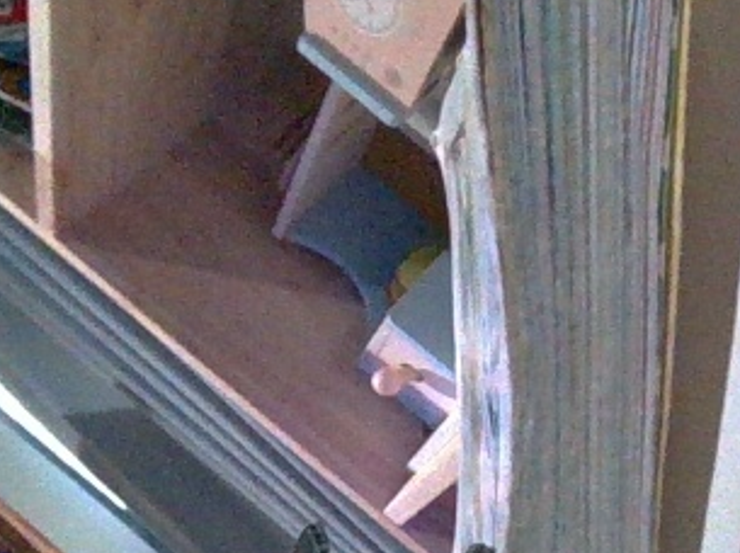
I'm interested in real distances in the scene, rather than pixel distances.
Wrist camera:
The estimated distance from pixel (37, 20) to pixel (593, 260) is 512 millimetres.
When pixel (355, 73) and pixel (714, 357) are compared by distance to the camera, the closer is pixel (714, 357).
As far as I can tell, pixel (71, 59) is 557 millimetres from the camera.
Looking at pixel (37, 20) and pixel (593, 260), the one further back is pixel (37, 20).
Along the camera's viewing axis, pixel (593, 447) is 66 millimetres out.
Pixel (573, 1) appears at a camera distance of 64 millimetres.
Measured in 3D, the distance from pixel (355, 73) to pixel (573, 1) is 432 millimetres.
